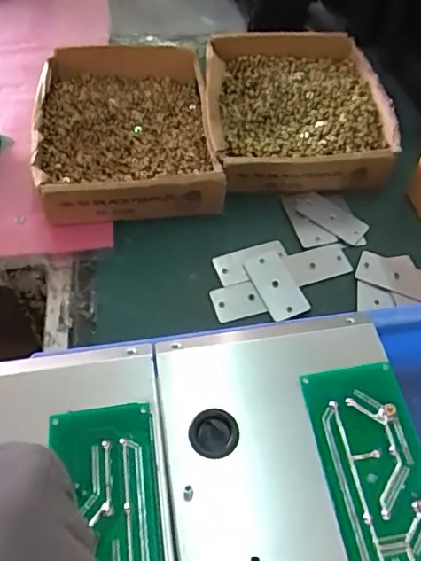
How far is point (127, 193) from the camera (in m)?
0.536
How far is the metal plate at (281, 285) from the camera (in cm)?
48.0
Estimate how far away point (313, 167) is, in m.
0.567
